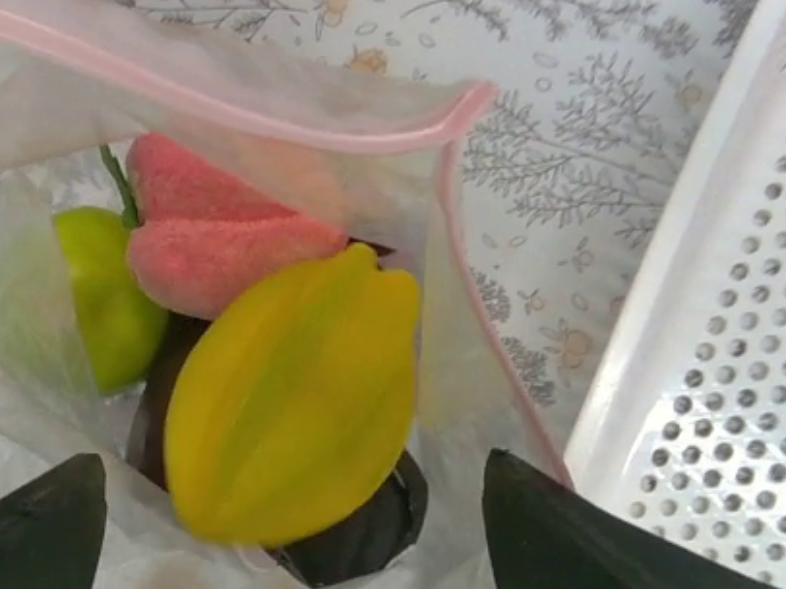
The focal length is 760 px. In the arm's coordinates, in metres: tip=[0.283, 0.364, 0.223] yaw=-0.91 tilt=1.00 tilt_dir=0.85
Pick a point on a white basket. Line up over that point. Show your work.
White basket: at (750, 425)
Spot straight below the gripper: (362, 466)
Offset right in the picture ≈ 0.131 m
Offset up in the picture ≈ 0.014 m
Picture right, in the arm's axes = (cos(yaw), sin(yaw)) = (cos(-0.91), sin(-0.91)) = (0.614, -0.790)
Picture up, in the arm's axes = (-sin(yaw), cos(yaw)) = (0.790, 0.614)
Move = offset right × picture right + offset up × picture up = 0.131 × (0.614, -0.790) + 0.014 × (0.790, 0.614) = (0.091, -0.095) m
New position = tip + move = (0.283, 0.364) + (0.091, -0.095) = (0.374, 0.269) m
Distance to move = √(0.091² + (-0.095)²) = 0.132 m
Lined up before the move (within 0.02 m)? 0.132 ≥ 0.02, so no
